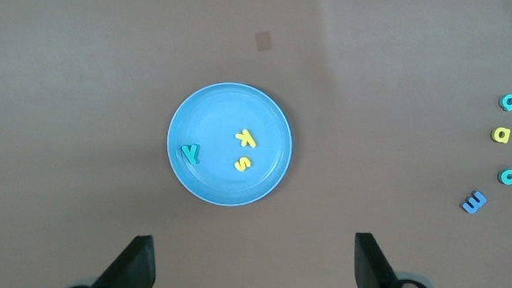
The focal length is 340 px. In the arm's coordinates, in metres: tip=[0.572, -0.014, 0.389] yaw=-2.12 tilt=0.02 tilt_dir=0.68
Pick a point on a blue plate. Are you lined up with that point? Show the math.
Blue plate: pixel (211, 167)
Where the gripper would land: (275, 131)
Gap right in the image ≈ -0.107 m
Gap up in the image ≈ -0.059 m
Image right, in the arm's axes = (cos(yaw), sin(yaw)) = (cos(-2.12), sin(-2.12)) = (-0.522, -0.853)
Image up, in the arm's axes = (-sin(yaw), cos(yaw)) = (0.853, -0.522)
Move = gap right · image right + gap up · image up = -0.107 · (-0.522, -0.853) + (-0.059) · (0.853, -0.522) = (0.006, 0.122) m
Target = tip + move = (0.572, -0.014) + (0.006, 0.122) = (0.578, 0.108) m
Length of the move = √(0.006² + 0.122²) = 0.122 m
Lined up (within 0.02 m)? 0.122 ≥ 0.02, so no
